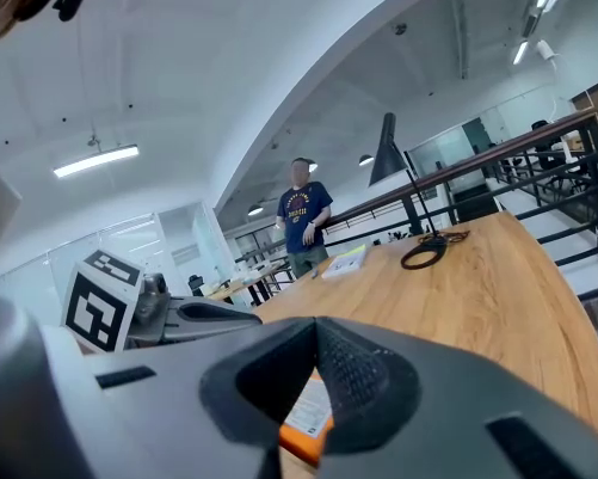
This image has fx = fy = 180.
- What's the distance from my viewpoint to the spot at <435, 136>, in meters? Tell me briefly.
- The spot at <435, 136> sits about 4.44 metres away.
- Need to know the nearer one: the spot at <340, 97> or the spot at <451, 129>. Tell me briefly.
- The spot at <340, 97> is the nearer one.
- Measure the spot at <435, 136> to the spot at <447, 139>, straight line. Measure in meters. Tell me briefly.
- About 0.54 metres.
- Distance of the spot at <420, 128> from the lens, in meters? Tell me briefly.
- 4.59 metres, roughly.
- Determine whether the spot at <478, 177> is positioned at a distance of less than 8 metres from the camera. Reply YES or NO.
- YES
- Compute the depth of the spot at <447, 139> in camera coordinates. Measure in meters. Tell me briefly.
- It's about 4.43 metres away.
- Looking at this photo, what's the depth of the spot at <238, 198>, in meters? Tell me briefly.
- I'd estimate 5.68 metres.
